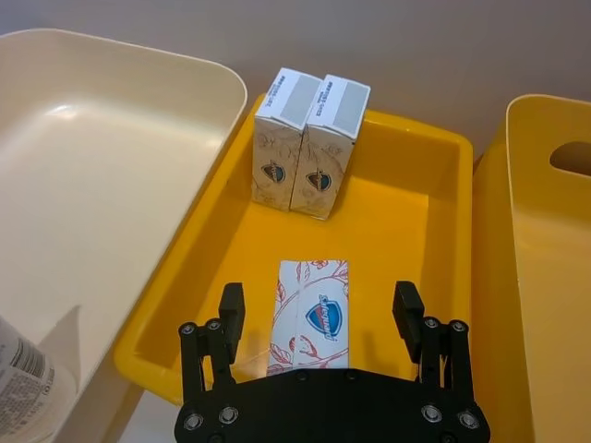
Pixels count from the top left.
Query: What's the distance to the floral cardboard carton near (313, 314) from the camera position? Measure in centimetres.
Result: 16.5 centimetres
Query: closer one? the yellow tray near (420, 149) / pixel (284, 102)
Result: pixel (284, 102)
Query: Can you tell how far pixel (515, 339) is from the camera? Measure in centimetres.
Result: 15.9 centimetres
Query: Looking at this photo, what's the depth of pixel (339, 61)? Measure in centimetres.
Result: 28.8 centimetres
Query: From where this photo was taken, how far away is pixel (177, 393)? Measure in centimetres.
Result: 17.4 centimetres
